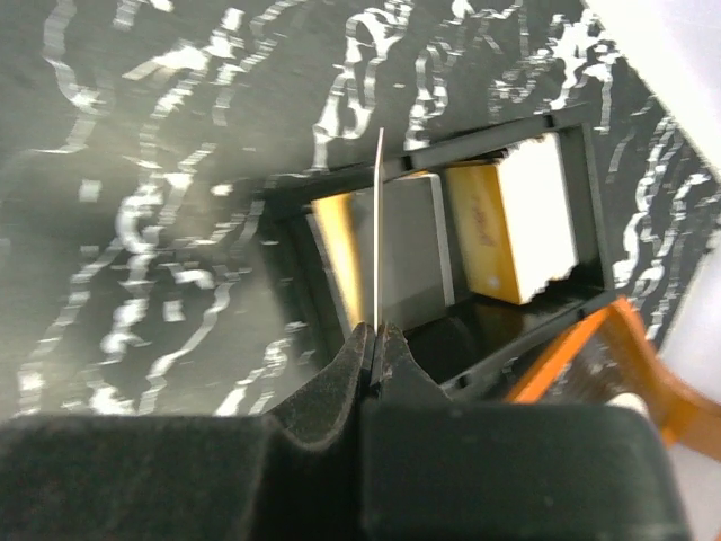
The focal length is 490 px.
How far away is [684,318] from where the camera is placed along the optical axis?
44.8 cm

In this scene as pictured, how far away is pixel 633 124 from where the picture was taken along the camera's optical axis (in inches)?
15.10

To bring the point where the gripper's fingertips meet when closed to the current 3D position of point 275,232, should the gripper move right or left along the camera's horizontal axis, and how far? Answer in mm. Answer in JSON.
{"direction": "left", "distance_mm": 52}

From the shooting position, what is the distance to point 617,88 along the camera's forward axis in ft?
1.218

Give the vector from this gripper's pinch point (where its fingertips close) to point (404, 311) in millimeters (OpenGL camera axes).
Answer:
(23, -7, -155)

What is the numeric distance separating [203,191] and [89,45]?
0.079m

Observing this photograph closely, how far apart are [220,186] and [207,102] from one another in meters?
0.042

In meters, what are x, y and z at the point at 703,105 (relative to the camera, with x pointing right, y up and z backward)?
(0.298, 0.144, -0.398)

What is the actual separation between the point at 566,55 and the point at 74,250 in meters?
0.337

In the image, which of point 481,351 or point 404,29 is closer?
point 481,351

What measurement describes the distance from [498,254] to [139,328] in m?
0.202

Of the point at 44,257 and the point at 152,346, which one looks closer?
the point at 44,257

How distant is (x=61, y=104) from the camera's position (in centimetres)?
23.0

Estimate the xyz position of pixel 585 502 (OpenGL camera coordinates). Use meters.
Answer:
(0.014, -0.014, -0.029)

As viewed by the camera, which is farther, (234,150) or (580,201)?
(580,201)

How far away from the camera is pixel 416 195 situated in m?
0.300

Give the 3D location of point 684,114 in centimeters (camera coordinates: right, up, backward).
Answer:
(28.5, 13.8, -40.5)

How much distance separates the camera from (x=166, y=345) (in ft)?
0.858

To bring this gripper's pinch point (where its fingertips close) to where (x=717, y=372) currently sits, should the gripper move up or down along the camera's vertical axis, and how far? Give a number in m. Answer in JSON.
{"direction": "down", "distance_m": 0.076}

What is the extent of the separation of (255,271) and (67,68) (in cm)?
12.5

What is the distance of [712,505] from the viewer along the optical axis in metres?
0.366

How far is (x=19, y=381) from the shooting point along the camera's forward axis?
0.238 meters

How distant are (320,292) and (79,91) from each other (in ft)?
0.470

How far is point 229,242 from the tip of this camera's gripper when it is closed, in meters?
0.144

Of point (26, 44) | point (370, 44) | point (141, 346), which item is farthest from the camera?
point (370, 44)

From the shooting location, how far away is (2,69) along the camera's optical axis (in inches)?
8.70

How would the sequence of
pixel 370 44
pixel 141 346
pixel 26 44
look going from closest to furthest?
pixel 26 44
pixel 141 346
pixel 370 44
